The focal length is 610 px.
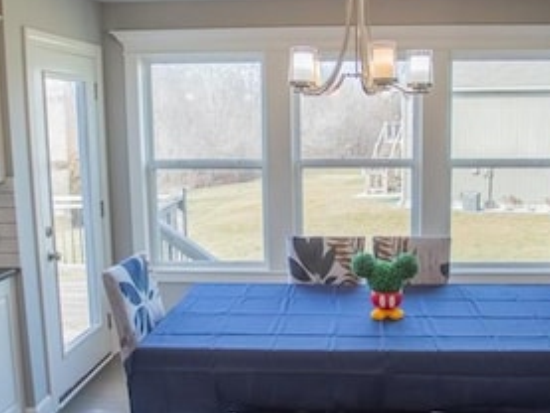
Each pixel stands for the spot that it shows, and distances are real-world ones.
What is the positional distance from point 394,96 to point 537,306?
1771 millimetres

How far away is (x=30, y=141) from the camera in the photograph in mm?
3246

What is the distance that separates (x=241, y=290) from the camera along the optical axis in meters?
3.11

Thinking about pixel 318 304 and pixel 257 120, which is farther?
pixel 257 120

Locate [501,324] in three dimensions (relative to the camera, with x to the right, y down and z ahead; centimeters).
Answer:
(95, 49, 248)

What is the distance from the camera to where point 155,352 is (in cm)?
237

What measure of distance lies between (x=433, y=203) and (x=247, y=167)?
127 centimetres

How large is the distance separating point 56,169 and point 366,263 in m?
1.93

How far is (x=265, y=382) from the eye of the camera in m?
2.31

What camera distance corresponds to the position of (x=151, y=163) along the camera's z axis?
167 inches

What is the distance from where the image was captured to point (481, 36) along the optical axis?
376 cm

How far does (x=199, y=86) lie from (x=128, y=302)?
74.6 inches

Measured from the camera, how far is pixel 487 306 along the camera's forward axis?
2.73 meters

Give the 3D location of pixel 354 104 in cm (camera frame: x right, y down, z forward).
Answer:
(54, -68, 401)

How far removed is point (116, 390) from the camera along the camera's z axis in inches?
148

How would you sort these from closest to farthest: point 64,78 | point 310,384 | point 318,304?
1. point 310,384
2. point 318,304
3. point 64,78

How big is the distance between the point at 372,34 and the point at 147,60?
1.50m

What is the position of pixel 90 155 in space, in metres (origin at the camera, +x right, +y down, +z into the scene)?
(-1.16, -0.32, 3.99)

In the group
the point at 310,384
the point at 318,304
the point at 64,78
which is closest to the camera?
the point at 310,384

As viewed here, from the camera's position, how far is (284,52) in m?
3.94

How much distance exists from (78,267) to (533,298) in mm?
2667

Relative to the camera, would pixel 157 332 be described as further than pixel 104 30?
No

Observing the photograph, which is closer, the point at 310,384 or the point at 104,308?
the point at 310,384
